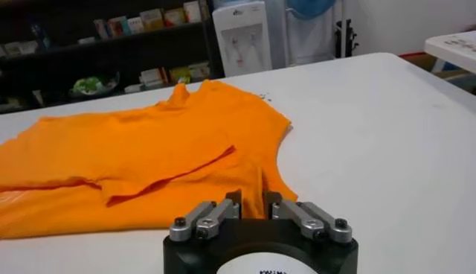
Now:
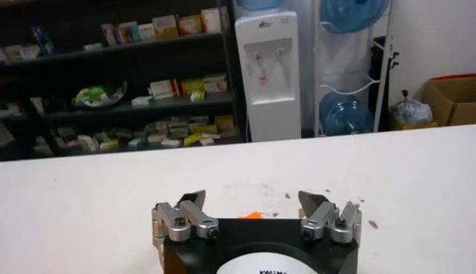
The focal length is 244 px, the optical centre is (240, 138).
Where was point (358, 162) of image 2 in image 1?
[273, 80]
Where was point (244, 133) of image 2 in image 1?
hidden
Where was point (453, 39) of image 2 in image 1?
[404, 22]
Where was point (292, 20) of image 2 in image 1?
[261, 8]
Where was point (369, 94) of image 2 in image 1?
hidden
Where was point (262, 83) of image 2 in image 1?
[240, 65]
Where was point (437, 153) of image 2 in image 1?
[321, 71]
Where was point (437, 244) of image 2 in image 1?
[297, 102]
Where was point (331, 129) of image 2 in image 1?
hidden
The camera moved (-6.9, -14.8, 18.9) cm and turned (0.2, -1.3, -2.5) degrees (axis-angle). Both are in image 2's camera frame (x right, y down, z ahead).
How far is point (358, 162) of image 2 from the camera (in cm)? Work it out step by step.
In image 1: (273, 80)
Lens distortion: small
With the camera's turn undone = (273, 80) rotated by (-0.2, 1.3, 2.5) degrees = (281, 82)
Disparity in y = 82 - 162 = -80 px
Pixels from centre = 82 - 138 = -56 px
Depth = (focal length · move down - pixels from centre · move ahead) / disparity = (244 · (-14.8) - (-56) · 18.9) / (-80) = (-3611.2 - (-1058.4)) / (-80) = -2552.8 / (-80) = 31.9 cm
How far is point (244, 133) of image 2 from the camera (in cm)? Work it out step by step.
In image 1: hidden, so can't triangulate
Depth by eye ≈ 174.1 cm
